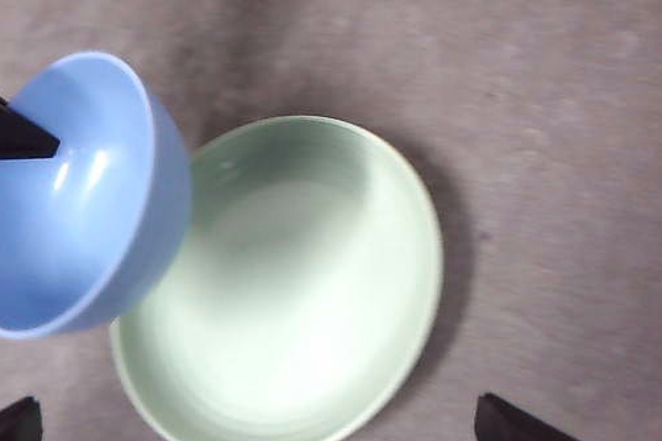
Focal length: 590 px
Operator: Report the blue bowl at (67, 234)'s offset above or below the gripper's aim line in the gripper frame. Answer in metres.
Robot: down: 0.032
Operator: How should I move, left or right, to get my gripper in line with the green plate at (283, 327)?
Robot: right
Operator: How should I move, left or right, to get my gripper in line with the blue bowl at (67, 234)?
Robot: left
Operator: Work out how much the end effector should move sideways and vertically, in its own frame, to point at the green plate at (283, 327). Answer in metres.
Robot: right: 0.014 and down: 0.079
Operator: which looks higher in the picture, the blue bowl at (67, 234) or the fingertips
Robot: the blue bowl at (67, 234)
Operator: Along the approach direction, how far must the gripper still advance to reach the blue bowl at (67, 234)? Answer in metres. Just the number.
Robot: 0.223
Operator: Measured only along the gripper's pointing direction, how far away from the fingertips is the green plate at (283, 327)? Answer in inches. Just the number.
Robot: 7.8
